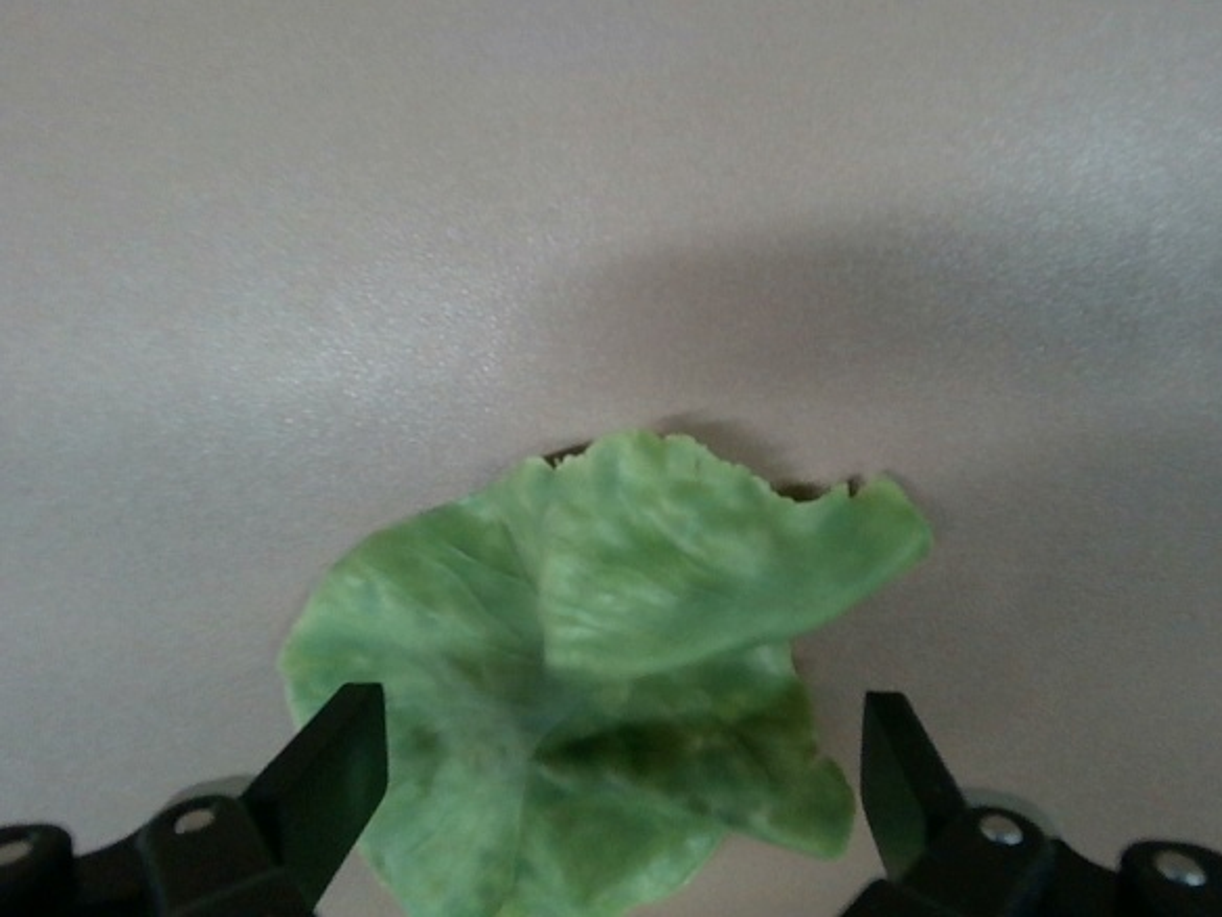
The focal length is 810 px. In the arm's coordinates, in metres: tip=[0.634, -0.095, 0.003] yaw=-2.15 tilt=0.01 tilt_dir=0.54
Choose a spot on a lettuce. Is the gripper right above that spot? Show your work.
Lettuce: pixel (597, 677)
Spot straight below the gripper: (625, 730)
Gap right in the picture ~ -0.004 m
Gap up in the picture ~ 0.017 m
Picture right, in the arm's axes = (cos(yaw), sin(yaw)) = (cos(-2.15), sin(-2.15)) = (-0.547, -0.837)
Picture up, in the arm's axes = (-sin(yaw), cos(yaw)) = (0.837, -0.547)
Move = gap right * picture right + gap up * picture up = -0.004 * (-0.547, -0.837) + 0.017 * (0.837, -0.547) = (0.016, -0.006) m
Target = tip + move = (0.634, -0.095) + (0.016, -0.006) = (0.650, -0.101) m
Length of the move = sqrt(0.016**2 + (-0.006)**2) = 0.017 m
Lined up (within 0.02 m)? 0.017 < 0.02, so yes
